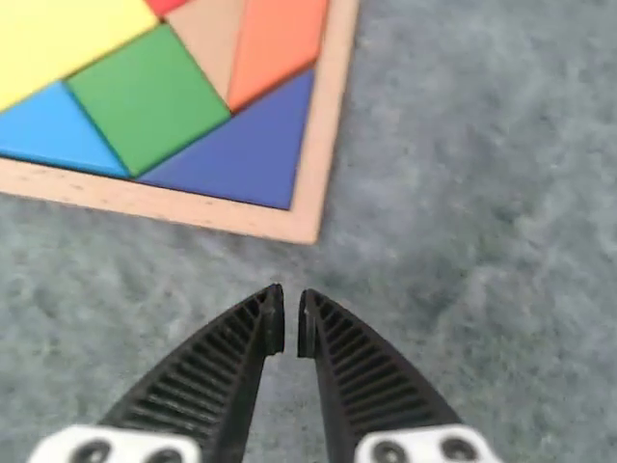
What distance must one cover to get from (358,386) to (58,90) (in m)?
0.12

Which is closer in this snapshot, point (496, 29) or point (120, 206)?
point (120, 206)

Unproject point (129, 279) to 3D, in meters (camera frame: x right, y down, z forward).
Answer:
(-0.062, 0.016, 0.144)

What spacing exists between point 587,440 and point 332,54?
17.3 cm

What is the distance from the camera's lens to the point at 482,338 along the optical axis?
16.2cm

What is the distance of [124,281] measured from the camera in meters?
0.14

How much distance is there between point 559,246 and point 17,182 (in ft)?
0.62

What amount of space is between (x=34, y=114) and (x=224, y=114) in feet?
0.18

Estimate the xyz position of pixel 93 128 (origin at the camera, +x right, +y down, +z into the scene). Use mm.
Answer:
(-69, -32, 135)

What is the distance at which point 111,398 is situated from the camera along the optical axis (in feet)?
0.46

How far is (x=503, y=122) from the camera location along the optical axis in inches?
6.68

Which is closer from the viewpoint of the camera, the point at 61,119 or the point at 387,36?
the point at 61,119

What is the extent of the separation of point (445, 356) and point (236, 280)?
81 mm

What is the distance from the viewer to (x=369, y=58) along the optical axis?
16.3 centimetres

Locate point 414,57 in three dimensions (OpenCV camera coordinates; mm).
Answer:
(37, -66, 165)

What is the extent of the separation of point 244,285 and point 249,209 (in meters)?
0.03

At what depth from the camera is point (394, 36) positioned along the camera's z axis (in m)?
0.17

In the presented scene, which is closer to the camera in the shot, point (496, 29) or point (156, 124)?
point (156, 124)

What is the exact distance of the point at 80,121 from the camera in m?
0.13

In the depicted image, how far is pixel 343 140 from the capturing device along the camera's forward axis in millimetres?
159

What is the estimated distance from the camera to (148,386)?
0.284 ft
